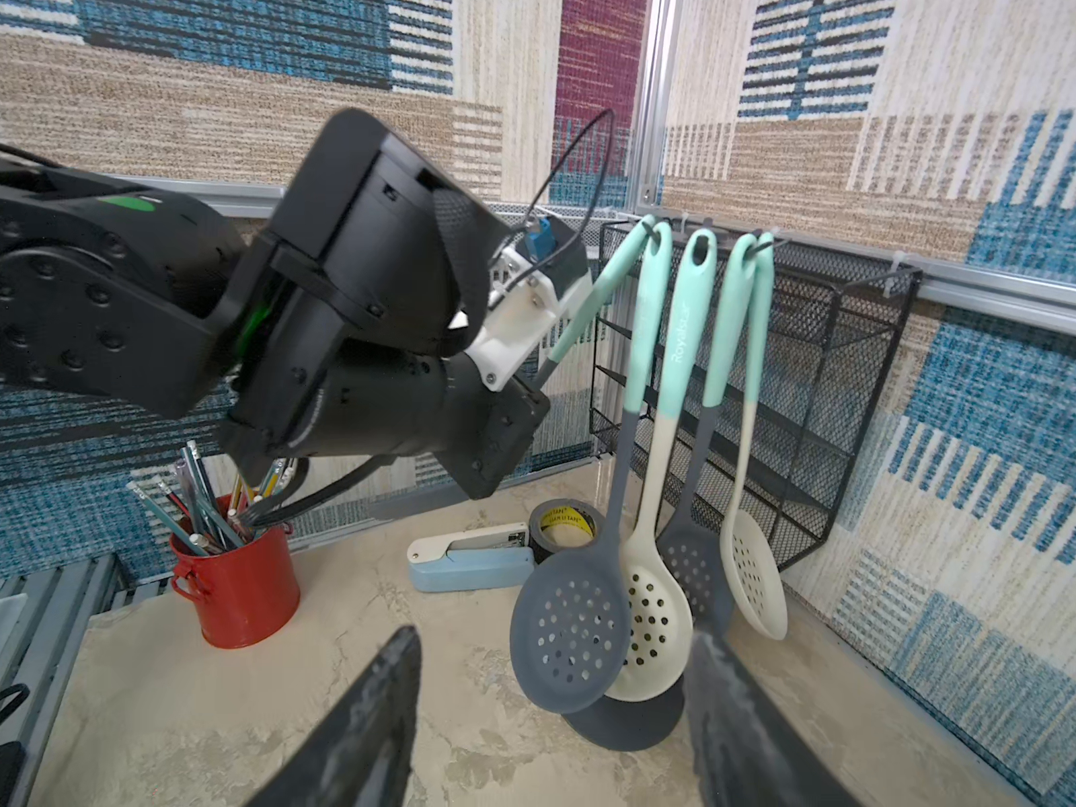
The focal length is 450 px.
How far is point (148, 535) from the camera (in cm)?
56.7
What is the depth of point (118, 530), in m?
0.548
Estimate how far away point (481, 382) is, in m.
0.253
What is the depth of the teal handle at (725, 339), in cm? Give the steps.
Physical size ≈ 10.7 cm
Edges: (711, 407), (748, 234)
Size in the image = √((748 - 711)² + (407 - 234)²) = 177 px
Distance from the camera = focal length × physical size / size in the image = 450 × 10.7 / 177 = 27.2 cm
